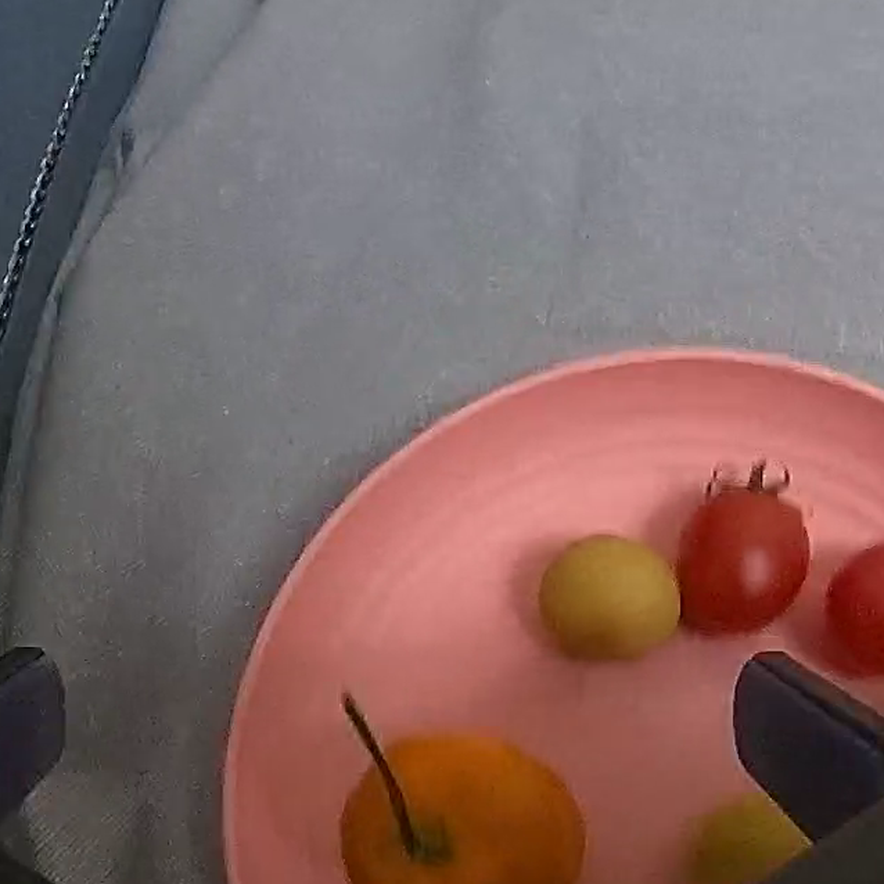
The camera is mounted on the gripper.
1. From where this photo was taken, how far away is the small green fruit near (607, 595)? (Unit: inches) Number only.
8.6
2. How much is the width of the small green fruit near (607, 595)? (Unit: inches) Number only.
1.2
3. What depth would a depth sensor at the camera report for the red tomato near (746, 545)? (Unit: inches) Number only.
8.5
